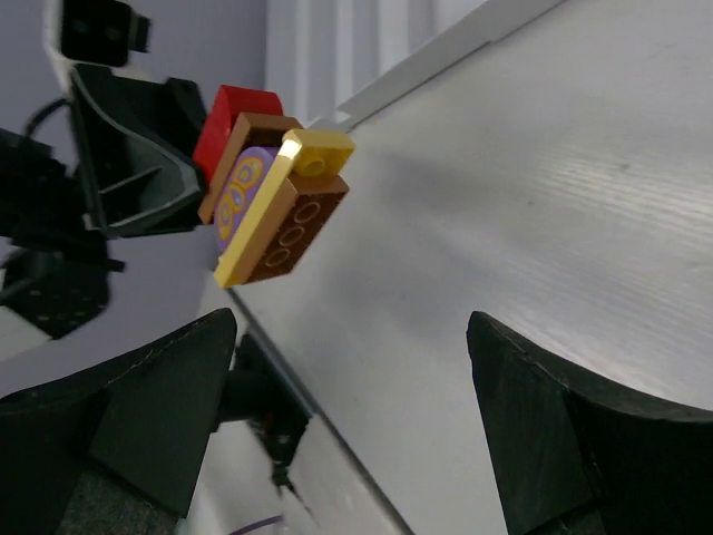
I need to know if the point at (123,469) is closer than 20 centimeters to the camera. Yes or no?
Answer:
Yes.
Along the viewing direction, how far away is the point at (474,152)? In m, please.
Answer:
Estimated at 0.350 meters.
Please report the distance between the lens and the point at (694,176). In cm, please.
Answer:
Roughly 23.1 centimeters.
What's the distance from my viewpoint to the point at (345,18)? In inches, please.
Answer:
About 20.3 inches.
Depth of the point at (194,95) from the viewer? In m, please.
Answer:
I'd say 0.285 meters.
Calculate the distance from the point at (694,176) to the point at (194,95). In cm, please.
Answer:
The distance is about 30.0 centimeters.
